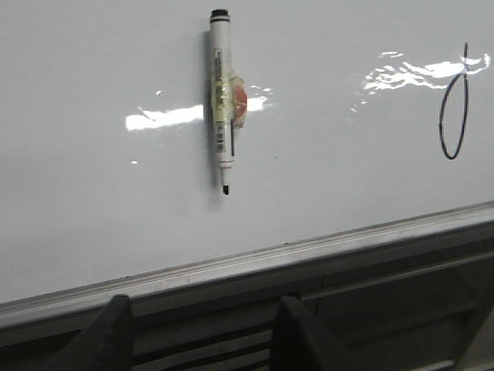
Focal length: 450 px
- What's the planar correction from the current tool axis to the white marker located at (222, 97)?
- 1.8 cm to the right, 2.6 cm up
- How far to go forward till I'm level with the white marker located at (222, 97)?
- 24.0 cm
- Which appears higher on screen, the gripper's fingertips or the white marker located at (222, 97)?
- the white marker located at (222, 97)
